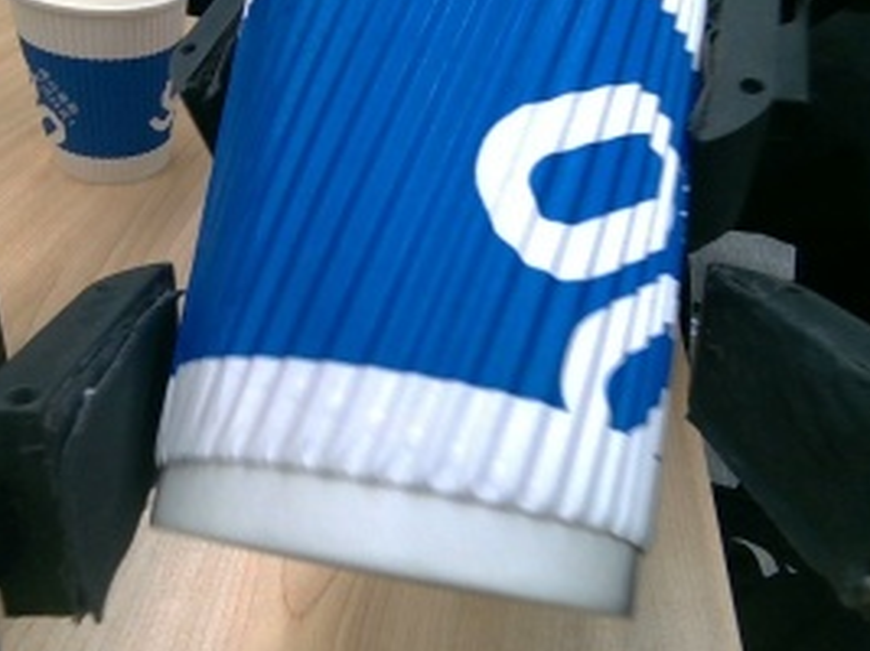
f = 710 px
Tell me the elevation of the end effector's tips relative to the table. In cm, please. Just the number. 12.6
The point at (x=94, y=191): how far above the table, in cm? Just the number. 0.0
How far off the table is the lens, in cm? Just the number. 20.1
